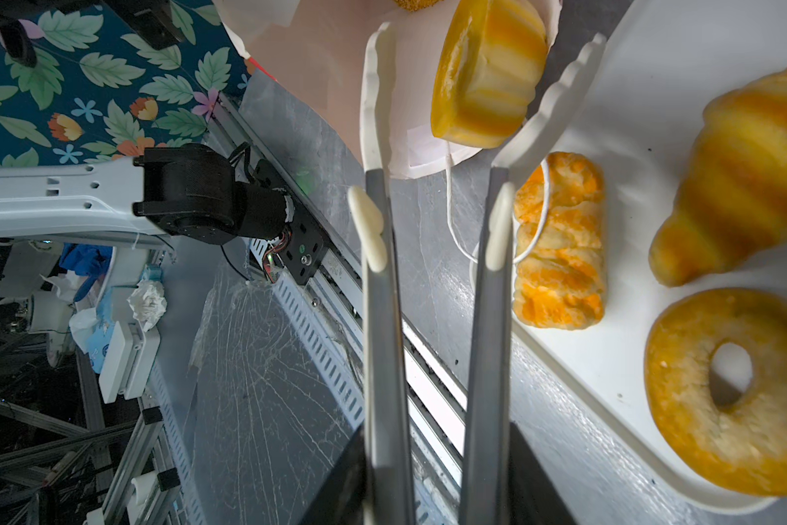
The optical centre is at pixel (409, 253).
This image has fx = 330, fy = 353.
**Question:** In inches, what are the coordinates of the fluted bun in a camera-aligned frame (x right, y down, z forward) whose origin is the gripper's fingertip point?
**Answer:** (1.2, -5.7, 3.3)

**Question:** xyz of the croissant relative to the camera, in inches, axes x right, y down, z forward.
**Answer:** (6.4, -1.7, 6.2)

**Question:** Find the braided roll in the camera frame (x right, y down, z forward) and report its coordinates in inches.
**Answer:** (3.2, -0.2, 8.4)

